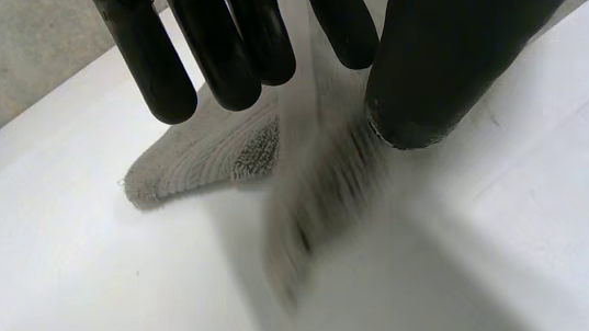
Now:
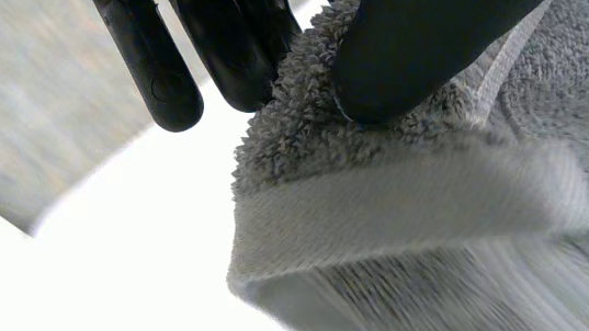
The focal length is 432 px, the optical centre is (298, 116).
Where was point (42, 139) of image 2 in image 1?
out of view
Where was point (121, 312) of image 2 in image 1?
[15, 254]
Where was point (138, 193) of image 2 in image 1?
[83, 112]
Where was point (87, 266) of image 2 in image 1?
[4, 195]
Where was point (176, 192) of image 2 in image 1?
[121, 109]
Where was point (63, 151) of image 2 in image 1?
[9, 63]
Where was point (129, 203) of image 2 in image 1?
[71, 123]
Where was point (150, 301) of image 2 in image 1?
[51, 243]
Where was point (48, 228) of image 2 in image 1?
out of view
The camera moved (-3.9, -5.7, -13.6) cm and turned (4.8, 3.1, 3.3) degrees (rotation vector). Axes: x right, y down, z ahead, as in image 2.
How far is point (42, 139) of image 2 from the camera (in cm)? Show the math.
Same point in image 1: out of view, so can't triangulate
Depth ~ 65.9 cm
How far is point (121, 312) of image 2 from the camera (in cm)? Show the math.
Same point in image 1: (15, 254)
Lens distortion: small
Corrected for the turn = (15, 254) rotated by (-4.8, -3.1, -3.3) degrees = (-20, 320)
Parallax in x = -20 - 121 = -141 px
Pixels from centre = -20 - 298 = -318 px
Depth = (focal length * move right - pixels from centre * move ahead) / parallax = (432 * (-3.9) - (-318) * (-13.6)) / (-141) = (-1684.8 - 4324.8) / (-141) = -6009.6 / (-141) = 42.6 cm
